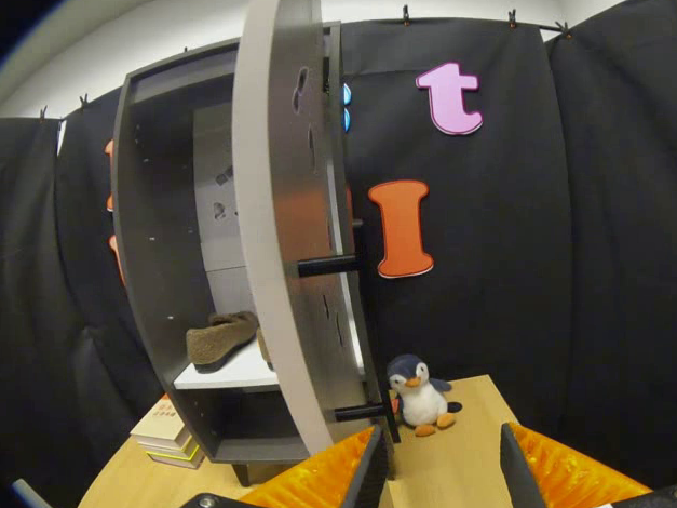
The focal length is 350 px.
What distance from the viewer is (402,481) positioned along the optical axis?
0.546 m

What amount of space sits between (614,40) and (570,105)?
290mm

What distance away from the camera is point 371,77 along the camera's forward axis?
0.875 metres

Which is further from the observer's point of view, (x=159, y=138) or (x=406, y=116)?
(x=406, y=116)

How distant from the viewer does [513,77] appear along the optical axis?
32.58 inches

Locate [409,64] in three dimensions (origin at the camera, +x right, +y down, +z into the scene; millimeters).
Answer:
(156, -620, 859)

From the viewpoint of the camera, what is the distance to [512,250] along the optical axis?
885mm

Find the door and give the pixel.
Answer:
(279, 204)

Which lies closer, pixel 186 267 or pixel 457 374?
pixel 186 267

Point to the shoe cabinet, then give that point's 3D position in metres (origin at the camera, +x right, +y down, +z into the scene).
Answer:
(170,237), at (-0.347, -0.045, 0.663)

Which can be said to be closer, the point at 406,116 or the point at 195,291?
the point at 195,291

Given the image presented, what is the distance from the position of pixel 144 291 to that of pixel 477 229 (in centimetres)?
80.3

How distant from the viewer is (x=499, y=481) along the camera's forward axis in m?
0.473

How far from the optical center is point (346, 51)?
87.7 cm

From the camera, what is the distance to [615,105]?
0.642 m

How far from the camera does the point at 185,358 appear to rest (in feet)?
2.015

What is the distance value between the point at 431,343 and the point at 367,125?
0.711 m

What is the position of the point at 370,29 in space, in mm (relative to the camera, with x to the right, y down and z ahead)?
(32, -766, 858)

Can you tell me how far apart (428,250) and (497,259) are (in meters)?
0.197
